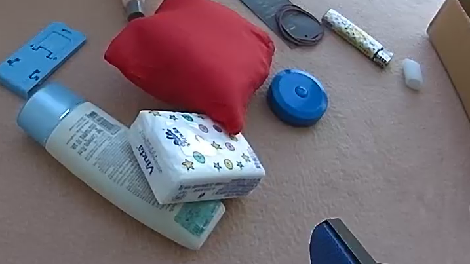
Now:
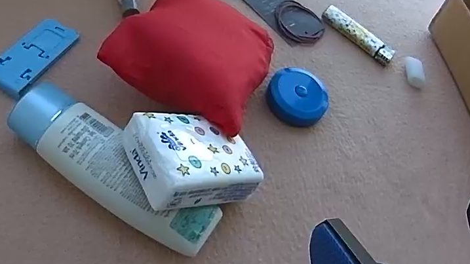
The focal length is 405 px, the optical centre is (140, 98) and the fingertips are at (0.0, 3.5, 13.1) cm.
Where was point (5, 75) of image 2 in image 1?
[14, 76]
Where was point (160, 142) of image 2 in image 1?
[166, 138]
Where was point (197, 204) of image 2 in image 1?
[201, 198]
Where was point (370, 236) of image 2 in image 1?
[366, 232]
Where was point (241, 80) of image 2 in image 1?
[243, 80]
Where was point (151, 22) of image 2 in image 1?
[155, 25]
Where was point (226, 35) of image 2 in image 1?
[228, 37]
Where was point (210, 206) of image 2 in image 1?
[213, 200]
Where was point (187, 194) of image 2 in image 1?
[191, 188]
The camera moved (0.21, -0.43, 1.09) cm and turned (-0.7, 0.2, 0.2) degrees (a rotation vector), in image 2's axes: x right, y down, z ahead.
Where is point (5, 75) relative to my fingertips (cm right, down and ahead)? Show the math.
In image 1: (14, 76)
Lens distortion: small
With the camera's turn undone = (14, 76) rotated by (0.7, -0.2, -0.2) degrees = (12, 71)
Parallax in x = 12 − 5 = 7 px, too small to triangulate
Depth by eye ≈ 31.5 cm
Right of the camera ≈ -11.0 cm
Down from the camera ≈ -1.9 cm
From the fingertips = (right, down, depth) − fingertips = (-11.0, -1.9, 31.5) − (0.0, 3.5, 13.1) = (-11.0, -5.4, 18.4) cm
Would the fingertips close on that exact spot? no
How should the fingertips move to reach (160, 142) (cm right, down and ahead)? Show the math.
In image 1: (166, 138)
Lens distortion: small
With the camera's turn undone = (166, 138) rotated by (0.7, -0.2, -0.2) degrees = (165, 133)
Parallax in y = 133 − 142 = -9 px, too small to triangulate
Depth by eye ≈ 22.9 cm
Right of the camera = (x − centre x) × depth / focal length = (160 − 140) × 22.9 / 405 = 1.1 cm
Down from the camera = (y − centre y) × depth / focal length = (142 − 98) × 22.9 / 405 = 2.5 cm
From the fingertips = (right, down, depth) − fingertips = (1.1, 2.5, 22.9) − (0.0, 3.5, 13.1) = (1.1, -1.0, 9.8) cm
Would the fingertips close on that exact spot? no
